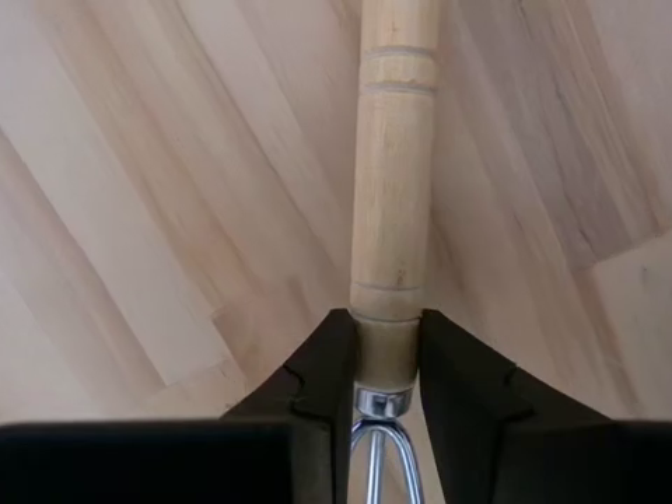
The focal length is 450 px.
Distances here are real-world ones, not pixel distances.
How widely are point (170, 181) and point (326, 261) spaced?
0.045 meters

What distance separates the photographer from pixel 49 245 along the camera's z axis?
0.123m

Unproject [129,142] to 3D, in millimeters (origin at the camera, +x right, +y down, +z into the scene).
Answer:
(-52, -28, 115)

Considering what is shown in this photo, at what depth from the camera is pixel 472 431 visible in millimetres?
66

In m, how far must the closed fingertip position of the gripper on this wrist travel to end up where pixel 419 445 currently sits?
0.042

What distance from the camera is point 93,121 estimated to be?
0.115 meters

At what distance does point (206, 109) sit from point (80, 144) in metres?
0.035

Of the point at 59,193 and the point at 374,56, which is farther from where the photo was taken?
the point at 59,193

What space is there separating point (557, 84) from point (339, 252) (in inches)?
2.59

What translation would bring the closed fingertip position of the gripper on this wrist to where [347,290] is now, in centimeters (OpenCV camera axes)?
(-0.9, -1.0, 1.1)

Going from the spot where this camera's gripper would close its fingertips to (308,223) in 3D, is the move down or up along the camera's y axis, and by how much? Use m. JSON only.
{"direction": "up", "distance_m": 0.027}

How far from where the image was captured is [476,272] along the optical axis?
11.6 centimetres

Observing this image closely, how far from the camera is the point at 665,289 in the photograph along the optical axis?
114 millimetres

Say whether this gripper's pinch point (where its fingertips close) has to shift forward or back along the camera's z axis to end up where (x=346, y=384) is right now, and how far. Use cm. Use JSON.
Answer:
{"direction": "back", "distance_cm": 3.4}

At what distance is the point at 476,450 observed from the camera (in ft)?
0.213

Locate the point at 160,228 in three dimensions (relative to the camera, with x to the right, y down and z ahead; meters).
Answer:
(-0.046, -0.006, 0.120)

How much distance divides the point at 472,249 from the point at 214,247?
0.067m

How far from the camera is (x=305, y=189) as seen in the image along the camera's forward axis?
115 millimetres

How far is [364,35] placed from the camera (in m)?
0.097

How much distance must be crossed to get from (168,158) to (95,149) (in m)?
0.019

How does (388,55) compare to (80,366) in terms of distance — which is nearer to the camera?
(388,55)

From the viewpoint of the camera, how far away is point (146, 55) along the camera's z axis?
11.0 cm

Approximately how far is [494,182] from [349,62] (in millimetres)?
46

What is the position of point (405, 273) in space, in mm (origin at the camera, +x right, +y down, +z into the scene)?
(15, 5, 97)
